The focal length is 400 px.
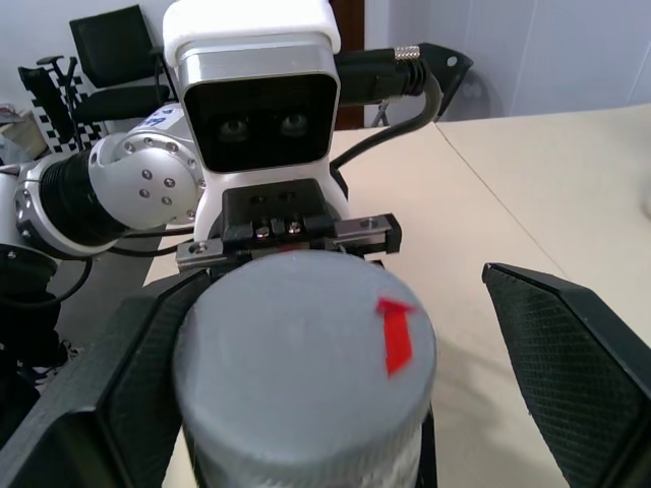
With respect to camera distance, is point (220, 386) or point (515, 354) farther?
point (515, 354)

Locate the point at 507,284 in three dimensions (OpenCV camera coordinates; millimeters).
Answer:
(42, 9, 90)

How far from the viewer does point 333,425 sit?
0.197 feet

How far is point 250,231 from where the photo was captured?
12.3 cm

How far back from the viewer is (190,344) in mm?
71

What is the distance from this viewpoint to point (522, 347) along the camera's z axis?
0.274ft

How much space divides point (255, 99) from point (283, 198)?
1.47 inches

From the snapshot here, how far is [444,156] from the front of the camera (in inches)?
21.33

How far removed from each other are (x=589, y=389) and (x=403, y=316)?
0.032 meters

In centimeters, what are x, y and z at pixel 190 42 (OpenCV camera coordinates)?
(-3.3, -5.1, 9.9)

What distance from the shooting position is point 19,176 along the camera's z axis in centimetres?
23.5

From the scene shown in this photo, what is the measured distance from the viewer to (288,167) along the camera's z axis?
13.5 centimetres

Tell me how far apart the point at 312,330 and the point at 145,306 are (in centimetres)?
2.9

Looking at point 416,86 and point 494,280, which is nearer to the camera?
point 494,280

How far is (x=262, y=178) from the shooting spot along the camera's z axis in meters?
0.138

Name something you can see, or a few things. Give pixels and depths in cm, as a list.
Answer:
- grey lid (304,324): 7.3 cm

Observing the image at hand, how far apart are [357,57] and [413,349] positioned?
9.5cm
